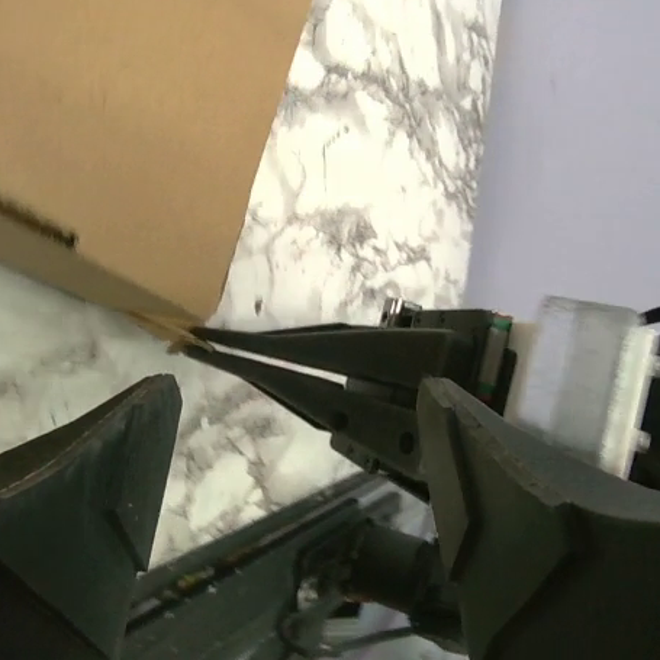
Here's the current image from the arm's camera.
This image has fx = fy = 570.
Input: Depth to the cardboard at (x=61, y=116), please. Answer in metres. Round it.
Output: 0.14 meters or so.
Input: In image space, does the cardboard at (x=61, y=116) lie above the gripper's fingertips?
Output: Yes.
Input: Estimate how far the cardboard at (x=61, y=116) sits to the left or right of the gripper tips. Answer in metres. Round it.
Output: Close to 0.06 meters left.
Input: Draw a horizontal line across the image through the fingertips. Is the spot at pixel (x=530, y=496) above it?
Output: No.
